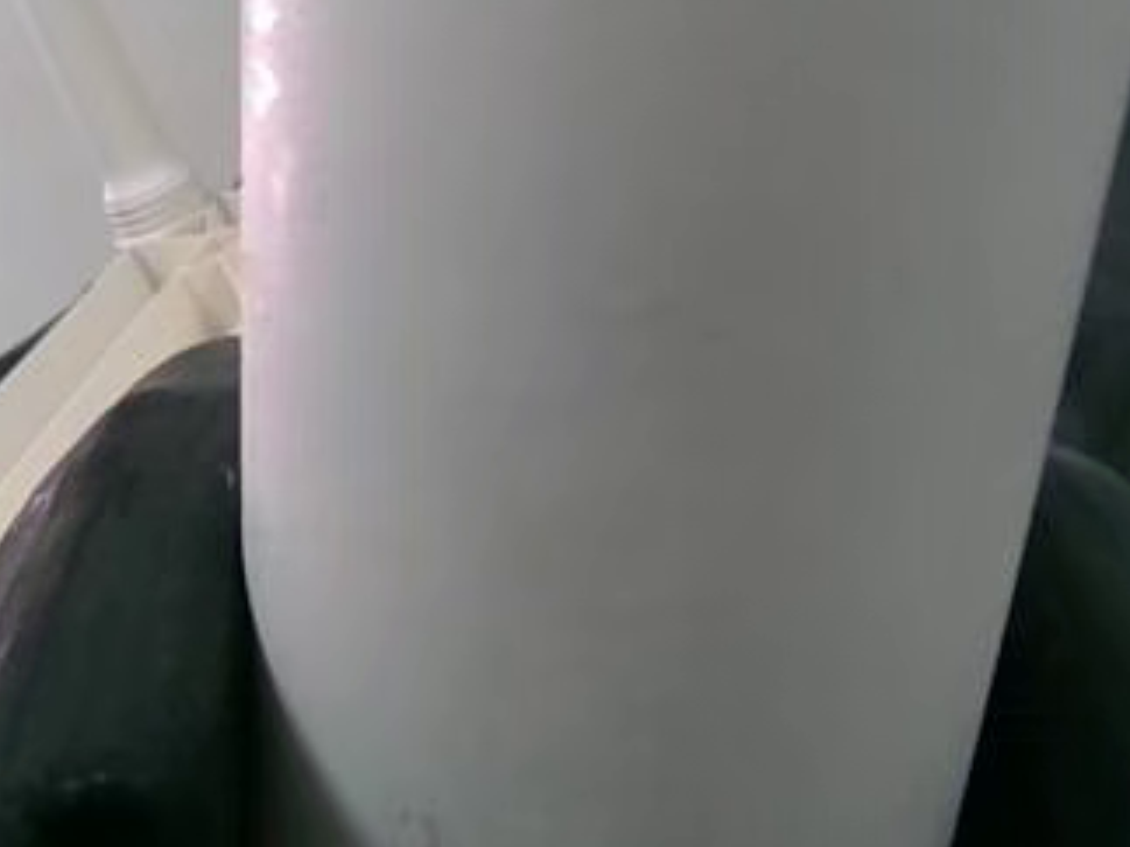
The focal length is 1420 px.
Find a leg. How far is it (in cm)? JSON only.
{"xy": [687, 260], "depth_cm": 5.3}
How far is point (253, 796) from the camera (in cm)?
6.6
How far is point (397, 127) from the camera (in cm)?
5.6
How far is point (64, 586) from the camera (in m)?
0.06
